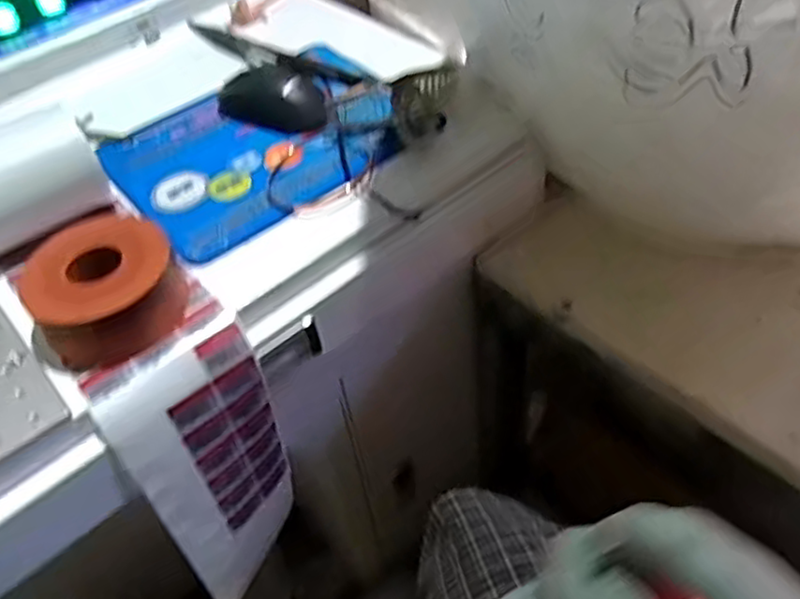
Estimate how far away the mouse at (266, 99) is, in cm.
63.7
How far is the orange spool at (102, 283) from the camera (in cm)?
48.3
